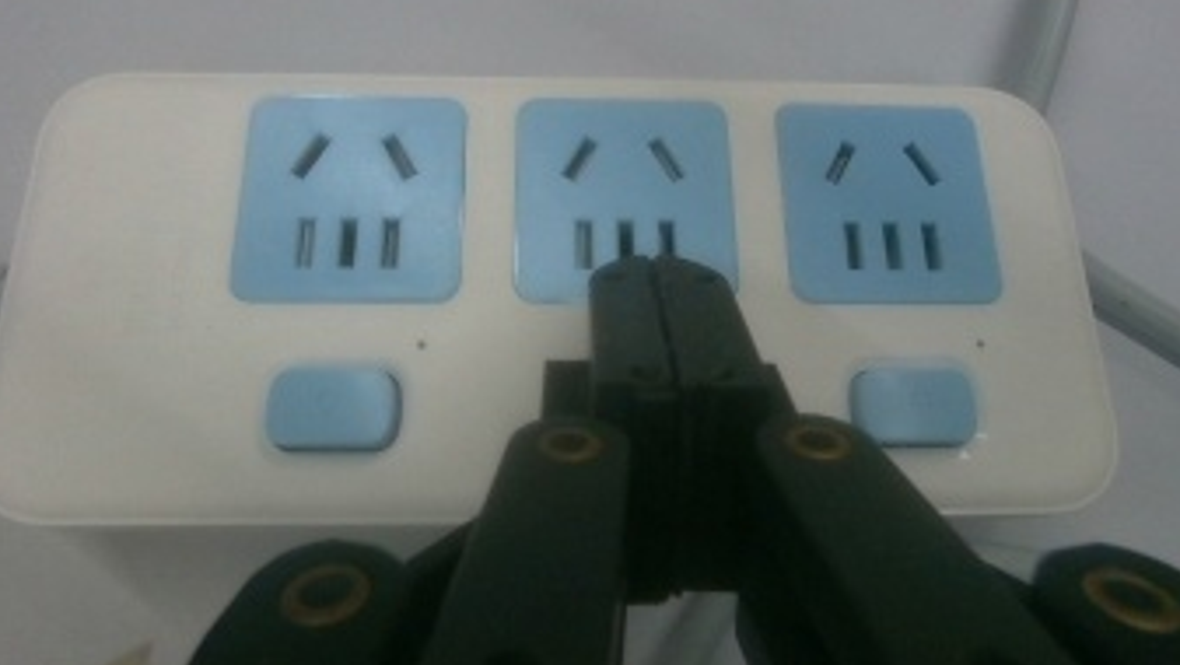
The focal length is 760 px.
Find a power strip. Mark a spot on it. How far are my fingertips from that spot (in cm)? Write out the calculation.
Where the fingertips would meet: pixel (643, 313), depth ≈ 11.2 cm
Power strip: pixel (124, 309), depth ≈ 11.0 cm
Ahead = object depth − fingertip depth = 11.0 − 11.2 = -0.2 cm
Right of the fingertips ≈ -7.5 cm
Down from the fingertips ≈ -0.1 cm
Straight-line distance = √(ahead² + right² + down²) = √((-0.2)² + (-7.5)² + (-0.1)²) = 7.5 cm
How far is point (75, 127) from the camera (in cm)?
11.9
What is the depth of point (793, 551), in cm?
6.3
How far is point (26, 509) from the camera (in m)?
0.102
